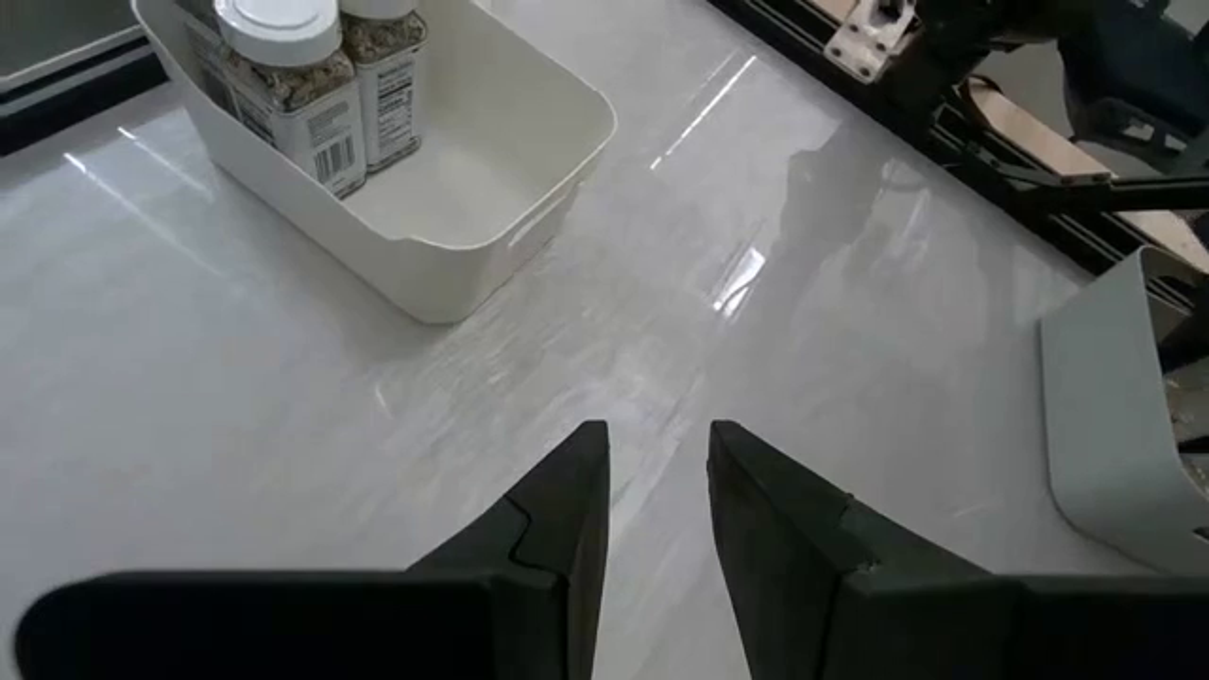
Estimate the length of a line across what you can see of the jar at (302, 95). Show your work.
Actual size ≈ 5.4 cm
Edge pixels: (234, 105), (356, 88)
Size in the image = sqrt((356 - 234)^2 + (105 - 88)^2) = 123 px
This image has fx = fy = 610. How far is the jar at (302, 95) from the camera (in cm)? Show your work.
Distance = focal length * actual size / size in the image = 610 * 5.4 / 123 = 26.8 cm
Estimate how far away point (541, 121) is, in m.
0.34
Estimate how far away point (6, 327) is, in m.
0.26
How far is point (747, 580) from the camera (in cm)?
8.4
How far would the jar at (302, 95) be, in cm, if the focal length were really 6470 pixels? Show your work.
Distance = focal length * actual size / size in the image = 6470 * 5.4 / 123 = 284.0 cm
